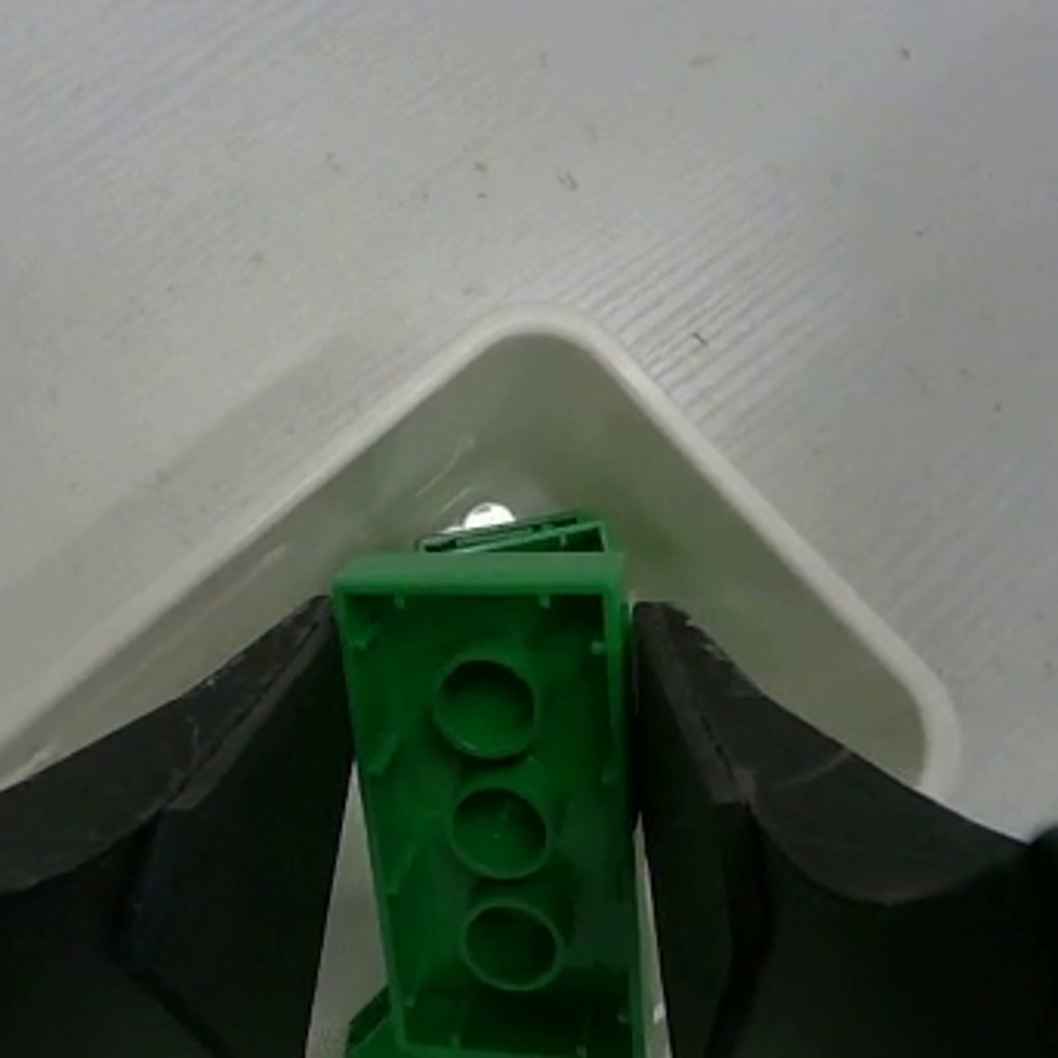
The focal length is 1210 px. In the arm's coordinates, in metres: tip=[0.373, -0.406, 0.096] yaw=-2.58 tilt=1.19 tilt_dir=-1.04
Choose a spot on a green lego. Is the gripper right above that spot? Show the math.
Green lego: pixel (485, 661)
Where the gripper would land: (510, 627)
Gap right in the image ≈ -0.003 m
Gap up in the image ≈ -0.006 m
Image right, in the arm's axes = (cos(yaw), sin(yaw)) = (cos(-2.58), sin(-2.58)) = (-0.846, -0.533)
Image up, in the arm's axes = (-sin(yaw), cos(yaw)) = (0.533, -0.846)
Move = gap right × image right + gap up × image up = -0.003 × (-0.846, -0.533) + (-0.006) × (0.533, -0.846) = (-0.001, 0.007) m
Goal = tip + move = (0.373, -0.406) + (-0.001, 0.007) = (0.372, -0.399) m
Length of the move = √((-0.001)² + 0.007²) = 0.007 m
Lined up (within 0.02 m)? 0.007 < 0.02, so yes
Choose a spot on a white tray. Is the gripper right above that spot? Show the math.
White tray: pixel (535, 417)
Where the gripper would land: (510, 627)
Gap right in the image ≈ 0.006 m
Gap up in the image ≈ 0.043 m
Image right, in the arm's axes = (cos(yaw), sin(yaw)) = (cos(-2.58), sin(-2.58)) = (-0.846, -0.533)
Image up, in the arm's axes = (-sin(yaw), cos(yaw)) = (0.533, -0.846)
Move = gap right × image right + gap up × image up = 0.006 × (-0.846, -0.533) + 0.043 × (0.533, -0.846) = (0.018, -0.040) m
Goal = tip + move = (0.373, -0.406) + (0.018, -0.040) = (0.391, -0.446) m
Length of the move = √(0.018² + (-0.040)²) = 0.044 m
Lined up (within 0.02 m)? 0.044 ≥ 0.02, so no
